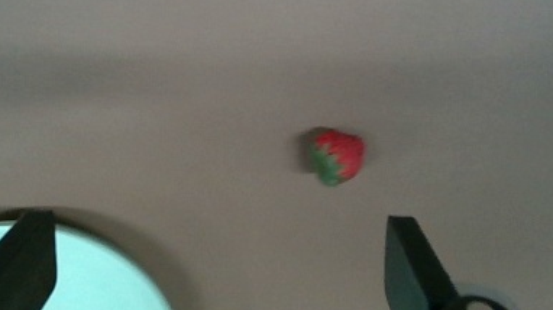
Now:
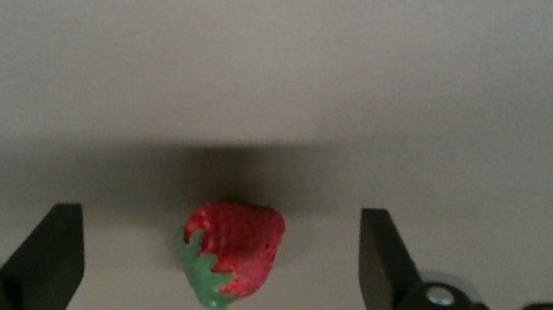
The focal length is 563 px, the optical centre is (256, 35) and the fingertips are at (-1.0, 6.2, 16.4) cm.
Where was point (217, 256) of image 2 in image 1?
[345, 156]
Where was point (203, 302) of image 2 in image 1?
[324, 181]
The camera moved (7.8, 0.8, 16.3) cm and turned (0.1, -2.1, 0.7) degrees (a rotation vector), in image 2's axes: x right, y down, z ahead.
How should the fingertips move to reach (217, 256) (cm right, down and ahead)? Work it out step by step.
In image 1: (345, 156)
Lens distortion: small
Without the rotation = (345, 156) rotated by (-0.1, 2.1, -0.7) degrees = (368, 157)
Parallax in x = 368 − 217 = 151 px
Pixels from centre = 368 − 256 = 112 px
Depth = (focal length × move right − pixels from centre × move ahead) ÷ parallax = (563 × 7.8 − 112 × 16.3) ÷ 151 = (4391.4 − 1825.6) ÷ 151 = 2565.8 ÷ 151 = 17.0 cm
Right of the camera = (x − centre x) × depth ÷ focal length = (217 − 256) × 17.0 ÷ 563 = -1.2 cm
Down from the camera = (y − centre y) × depth ÷ focal length = (256 − 35) × 17.0 ÷ 563 = 6.7 cm
Offset = (right, down, depth) − fingertips = (-1.2, 6.7, 17.0) − (-1.0, 6.2, 16.4) = (-0.2, 0.5, 0.6) cm
Between the fingers? maybe
